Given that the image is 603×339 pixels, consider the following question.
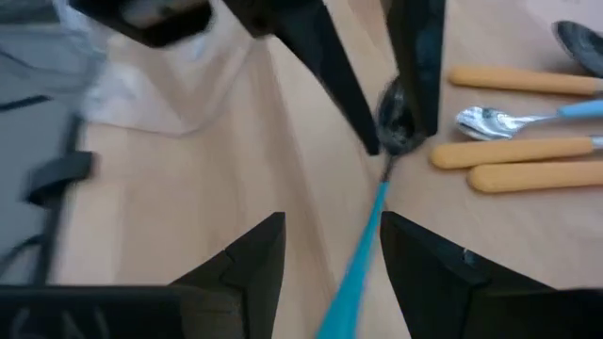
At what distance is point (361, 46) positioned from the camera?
0.278 meters

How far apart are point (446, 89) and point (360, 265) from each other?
155 mm

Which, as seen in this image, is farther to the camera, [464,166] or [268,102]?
[268,102]

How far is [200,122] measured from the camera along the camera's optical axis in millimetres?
257

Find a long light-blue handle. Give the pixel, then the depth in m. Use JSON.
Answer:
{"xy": [363, 254], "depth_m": 0.182}

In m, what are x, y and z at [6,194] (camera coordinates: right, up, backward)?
(-0.253, -0.020, -0.256)

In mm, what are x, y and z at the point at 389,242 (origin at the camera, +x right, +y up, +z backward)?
(27, -23, -96)

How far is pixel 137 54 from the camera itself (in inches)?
12.82

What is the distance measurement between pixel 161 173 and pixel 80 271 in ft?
0.279

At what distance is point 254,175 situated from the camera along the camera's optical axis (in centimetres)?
22.4

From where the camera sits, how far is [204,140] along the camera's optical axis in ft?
0.815

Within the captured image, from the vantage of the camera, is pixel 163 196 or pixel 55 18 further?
pixel 55 18

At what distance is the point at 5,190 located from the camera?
10.14 inches

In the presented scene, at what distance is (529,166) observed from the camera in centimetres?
18.9

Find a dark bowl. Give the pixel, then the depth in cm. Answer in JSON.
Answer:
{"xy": [396, 122], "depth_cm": 21.1}

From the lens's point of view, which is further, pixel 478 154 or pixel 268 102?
pixel 268 102

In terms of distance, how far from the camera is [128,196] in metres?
0.232

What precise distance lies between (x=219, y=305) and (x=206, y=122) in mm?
231

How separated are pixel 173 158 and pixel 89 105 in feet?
0.406
